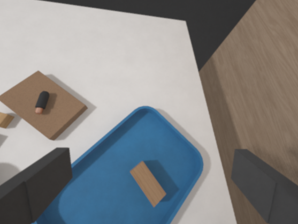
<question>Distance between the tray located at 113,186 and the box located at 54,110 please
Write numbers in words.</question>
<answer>twenty-two centimetres</answer>
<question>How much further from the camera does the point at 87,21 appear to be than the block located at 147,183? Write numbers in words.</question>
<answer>eighteen centimetres</answer>
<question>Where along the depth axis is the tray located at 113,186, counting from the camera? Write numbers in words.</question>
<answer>thirty centimetres</answer>
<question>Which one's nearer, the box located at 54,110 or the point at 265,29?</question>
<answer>the box located at 54,110</answer>
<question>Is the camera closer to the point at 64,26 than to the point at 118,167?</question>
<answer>nope</answer>
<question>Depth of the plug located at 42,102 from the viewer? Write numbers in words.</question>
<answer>thirty centimetres</answer>
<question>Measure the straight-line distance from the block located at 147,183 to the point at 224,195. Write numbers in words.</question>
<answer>twenty-one centimetres</answer>
